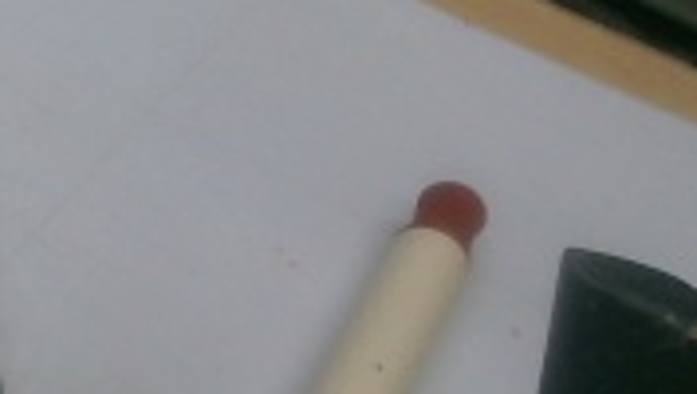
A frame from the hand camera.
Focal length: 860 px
> Is the spot at pixel (25, 293) farther from the camera than the spot at pixel (446, 222), or is it the other way around?
spot at pixel (446, 222)
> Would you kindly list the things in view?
A cream rod with a red tip, a dark object, a pale surface and a tan strip.
> Compute the depth of the red-tipped cream handle at (372, 372) in camera coordinates. Answer in mm. No need to be exact. Just the number.
233
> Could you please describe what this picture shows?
A blurry close-up shows a cream-coloured rod with a rounded red tip on a pale surface, with a dark object to its right and a tan edge at the top right.
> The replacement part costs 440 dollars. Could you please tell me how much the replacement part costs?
440 dollars
> Work out how far the red-tipped cream handle at (372, 372) is from the spot at pixel (494, 159). Answer in mm. No need to be exact. Just the number.
125
> What's the z-distance of the spot at pixel (502, 214) from the camera? Answer in mm. No need to be exact. Just the number.
310
